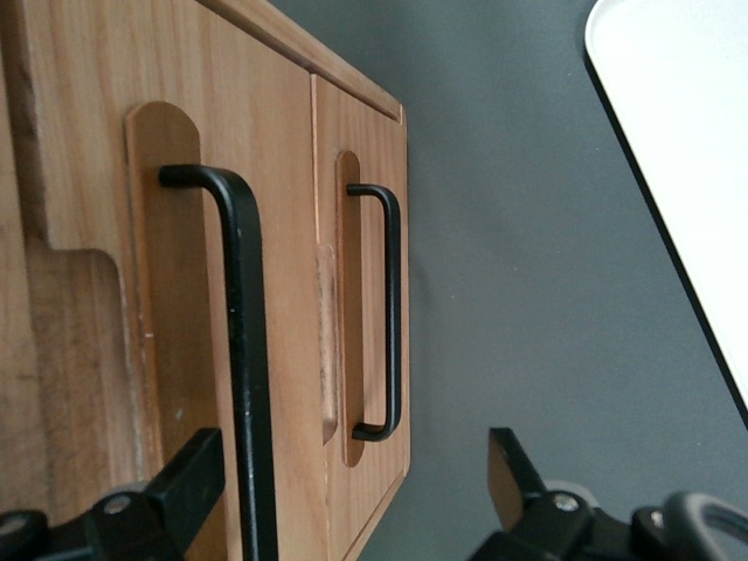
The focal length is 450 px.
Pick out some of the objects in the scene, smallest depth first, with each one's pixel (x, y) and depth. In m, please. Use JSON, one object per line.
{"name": "wooden cabinet", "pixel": [110, 364], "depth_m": 0.137}
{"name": "white tray", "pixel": [673, 74], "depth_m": 0.320}

